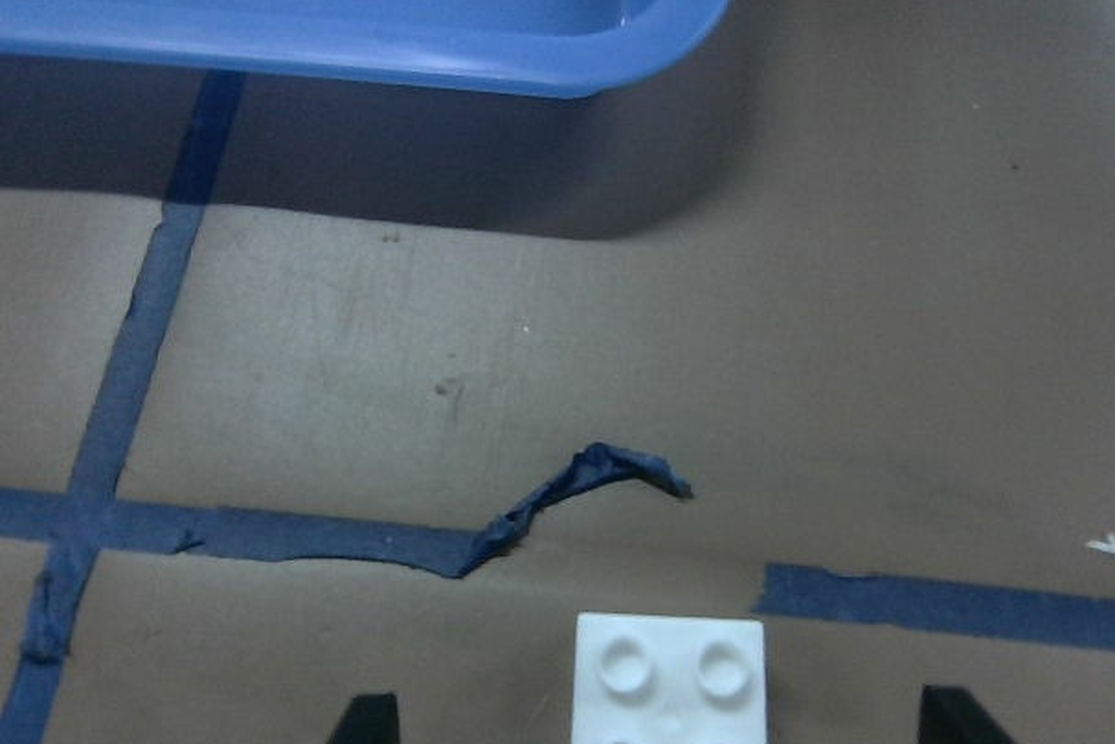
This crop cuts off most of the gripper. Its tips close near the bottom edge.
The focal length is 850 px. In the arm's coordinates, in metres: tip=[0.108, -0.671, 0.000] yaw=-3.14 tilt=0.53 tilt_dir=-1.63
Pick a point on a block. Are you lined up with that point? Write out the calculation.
Block: pixel (669, 717)
Spot straight below the gripper: (654, 711)
Offset right in the picture ≈ 0.000 m
Offset up in the picture ≈ -0.003 m
Picture right, in the arm's axes = (cos(yaw), sin(yaw)) = (cos(-3.14), sin(-3.14)) = (-1.000, -0.002)
Picture up, in the arm's axes = (-sin(yaw), cos(yaw)) = (0.002, -1.000)
Move = offset right · picture right + offset up · picture up = 0.000 · (-1.000, -0.002) + (-0.003) · (0.002, -1.000) = (0.000, 0.003) m
Target = tip + move = (0.108, -0.671) + (0.000, 0.003) = (0.108, -0.668) m
Distance to move = √(0.000² + 0.003²) = 0.003 m
Lined up (within 0.02 m)? 0.003 < 0.02, so yes
